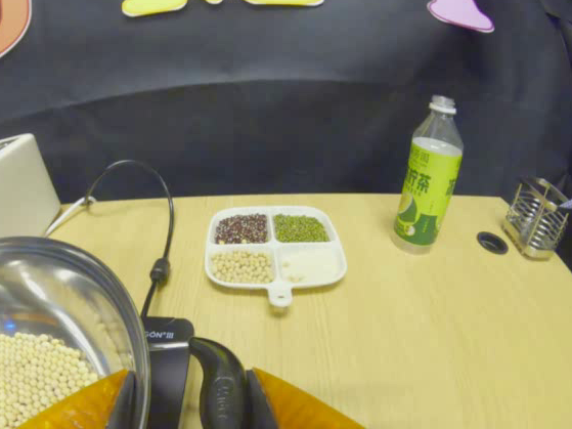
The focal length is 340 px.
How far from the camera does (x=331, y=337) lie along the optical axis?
0.962 ft

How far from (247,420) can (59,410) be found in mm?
70

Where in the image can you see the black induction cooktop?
[168, 352]

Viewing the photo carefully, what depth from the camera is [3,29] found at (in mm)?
345

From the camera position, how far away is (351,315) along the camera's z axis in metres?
0.32

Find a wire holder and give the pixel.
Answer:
(536, 218)

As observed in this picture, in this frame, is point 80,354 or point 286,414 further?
point 80,354

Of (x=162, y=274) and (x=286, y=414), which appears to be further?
(x=162, y=274)

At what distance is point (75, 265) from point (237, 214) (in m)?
0.30

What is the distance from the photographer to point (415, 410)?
0.22 metres

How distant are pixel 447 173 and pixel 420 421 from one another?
0.29m

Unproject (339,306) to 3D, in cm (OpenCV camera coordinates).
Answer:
(5.9, 10.5, 33.0)

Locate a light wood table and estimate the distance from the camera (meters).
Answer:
[449, 352], 0.274 meters

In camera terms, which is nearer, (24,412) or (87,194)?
(24,412)

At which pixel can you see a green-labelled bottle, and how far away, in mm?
(427, 175), 364 mm

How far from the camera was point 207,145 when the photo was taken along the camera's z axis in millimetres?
594

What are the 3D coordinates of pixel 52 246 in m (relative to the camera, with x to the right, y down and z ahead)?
(-0.152, 0.021, 0.176)

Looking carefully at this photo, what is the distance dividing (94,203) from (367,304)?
0.48 meters

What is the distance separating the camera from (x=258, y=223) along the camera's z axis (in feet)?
1.44

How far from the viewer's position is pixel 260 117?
1.921 feet

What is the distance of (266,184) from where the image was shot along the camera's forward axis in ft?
2.16
